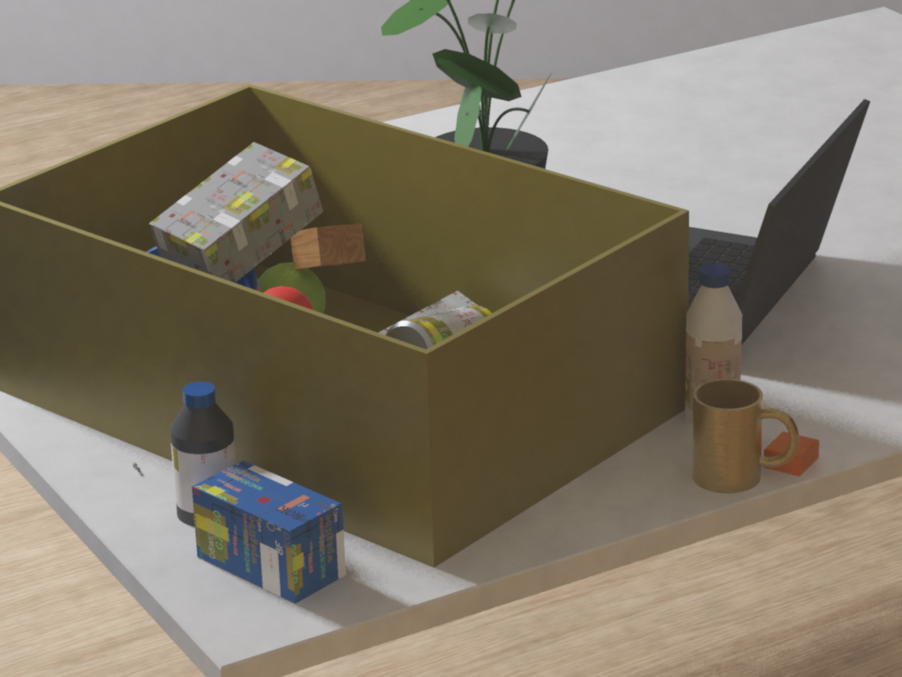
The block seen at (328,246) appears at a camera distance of 2.90 m.
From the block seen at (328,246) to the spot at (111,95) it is 2.79 m.
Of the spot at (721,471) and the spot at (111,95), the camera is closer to the spot at (721,471).
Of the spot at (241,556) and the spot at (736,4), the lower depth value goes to the spot at (241,556).
